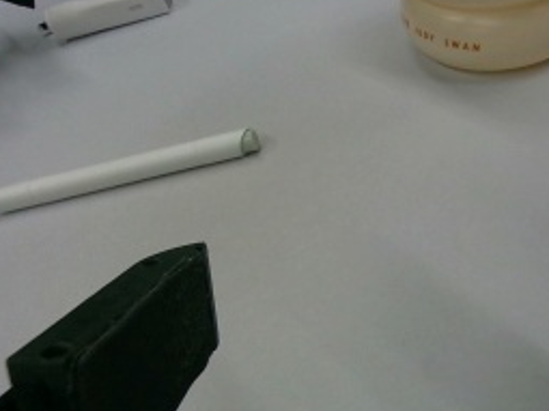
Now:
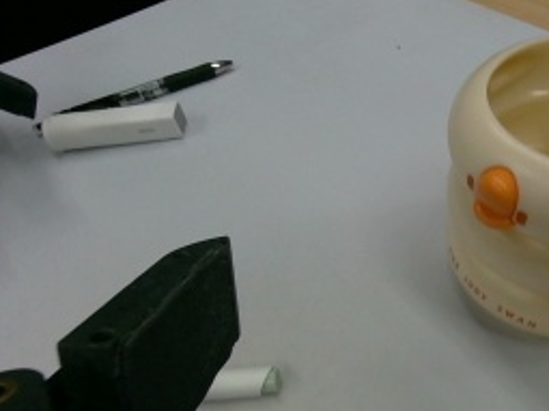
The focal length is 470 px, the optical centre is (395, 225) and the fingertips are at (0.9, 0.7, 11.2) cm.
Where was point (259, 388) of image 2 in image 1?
[238, 147]
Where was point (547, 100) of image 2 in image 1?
out of view
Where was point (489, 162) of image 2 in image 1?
out of view
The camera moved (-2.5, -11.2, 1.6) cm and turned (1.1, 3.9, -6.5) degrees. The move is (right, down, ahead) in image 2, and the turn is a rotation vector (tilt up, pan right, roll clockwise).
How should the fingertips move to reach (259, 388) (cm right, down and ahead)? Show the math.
In image 1: (238, 147)
Lens distortion: small
Without the rotation = (238, 147) rotated by (-1.1, -3.9, 6.5) degrees = (212, 135)
Disparity in y = 135 - 388 = -253 px
Pixels from centre = 135 - 225 = -90 px
Depth = (focal length × move down - pixels from centre × move ahead) / disparity = (470 × (-11.2) - (-90) × 1.6) / (-253) = (-5264 - (-144)) / (-253) = -5120 / (-253) = 20.2 cm
Right of the camera = (x - centre x) × depth / focal length = (259 - 395) × 20.2 / 470 = -5.8 cm
Down from the camera = (y - centre y) × depth / focal length = (388 - 225) × 20.2 / 470 = 7.0 cm
Offset = (right, down, depth) - fingertips = (-5.8, 7.0, 20.2) - (0.9, 0.7, 11.2) = (-6.7, 6.3, 9.0) cm
If I closed now, would that point be between the fingertips? no
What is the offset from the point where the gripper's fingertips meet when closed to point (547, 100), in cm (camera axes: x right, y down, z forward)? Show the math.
In image 1: out of view, so can't triangulate
Depth by eye ≈ 20.2 cm
Right of the camera = (x - centre x) × depth / focal length = (547 - 395) × 20.2 / 470 = 6.5 cm
Down from the camera = (y - centre y) × depth / focal length = (100 - 225) × 20.2 / 470 = -5.4 cm
Offset = (right, down, depth) - fingertips = (6.5, -5.4, 20.2) - (0.9, 0.7, 11.2) = (5.6, -6.1, 9.0) cm
If I closed now, would that point be between the fingertips? no
